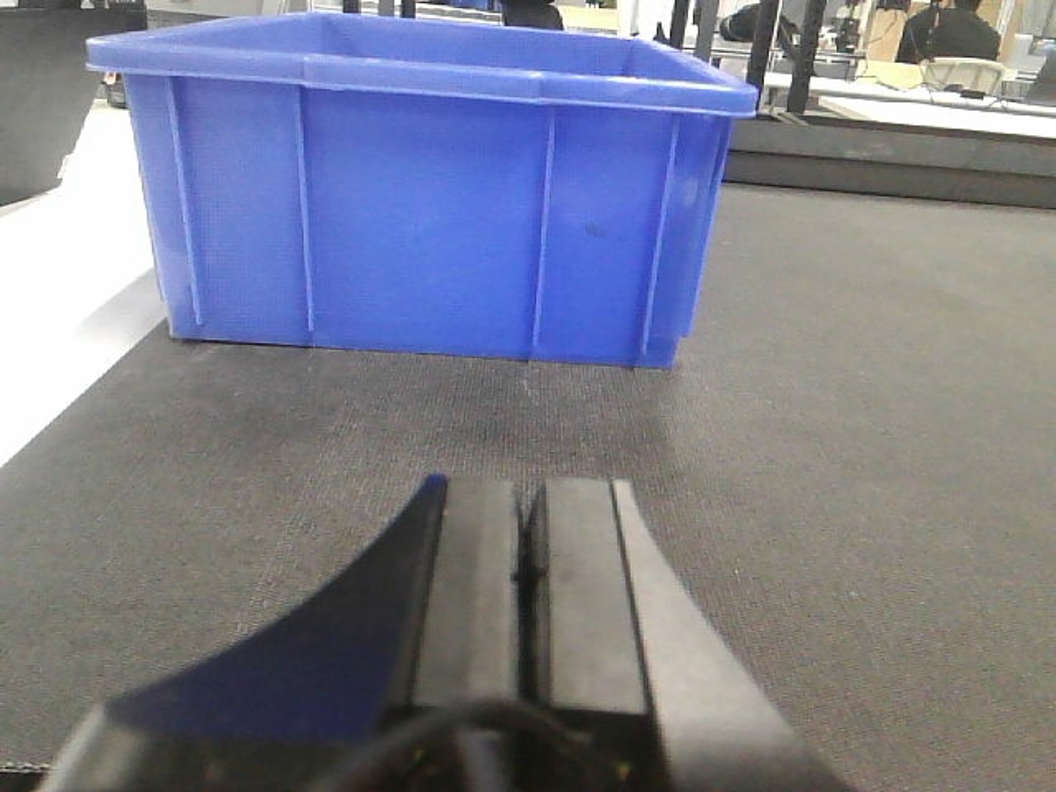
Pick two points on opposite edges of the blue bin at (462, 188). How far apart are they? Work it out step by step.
True size ~ 32.0 cm
Edges: (141, 169), (714, 203)
Apparent size = sqrt((714 - 141)**2 + (203 - 169)**2) = 574 px
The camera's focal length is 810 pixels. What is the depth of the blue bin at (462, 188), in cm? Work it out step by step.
Depth = focal length * true size / apparent size = 810 * 32.0 / 574 = 45.2 cm
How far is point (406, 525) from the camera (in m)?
0.10
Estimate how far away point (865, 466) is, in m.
0.42
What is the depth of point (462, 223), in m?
0.47
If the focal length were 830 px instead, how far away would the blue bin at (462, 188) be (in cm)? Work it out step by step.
Depth = focal length * true size / apparent size = 830 * 32.0 / 574 = 46.3 cm
